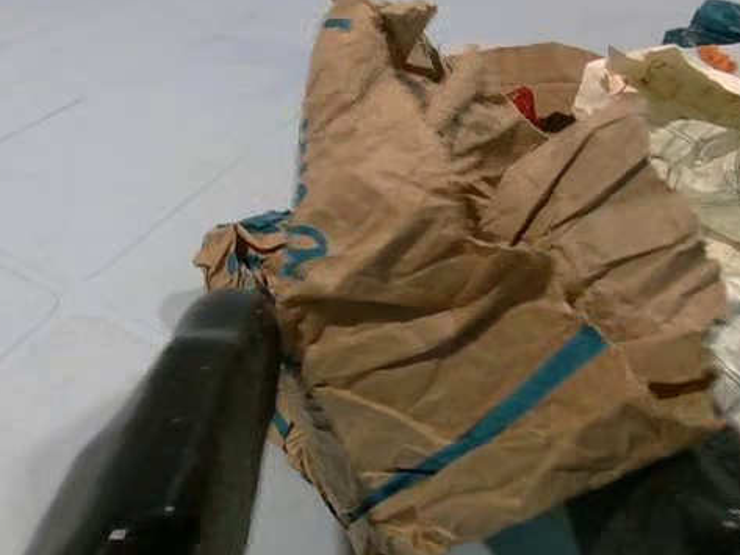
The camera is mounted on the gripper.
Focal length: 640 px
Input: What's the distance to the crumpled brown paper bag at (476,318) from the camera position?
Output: 8 cm.
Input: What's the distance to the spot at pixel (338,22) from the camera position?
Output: 10 cm.
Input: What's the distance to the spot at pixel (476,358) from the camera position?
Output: 8 cm.
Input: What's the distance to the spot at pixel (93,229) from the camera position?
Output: 22 cm.
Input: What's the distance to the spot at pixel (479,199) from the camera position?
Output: 9 cm.
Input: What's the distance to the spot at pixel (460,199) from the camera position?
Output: 8 cm.
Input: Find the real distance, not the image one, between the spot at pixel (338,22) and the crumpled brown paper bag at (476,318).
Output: 5 cm.
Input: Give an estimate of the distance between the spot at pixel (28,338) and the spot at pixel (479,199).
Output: 14 cm.
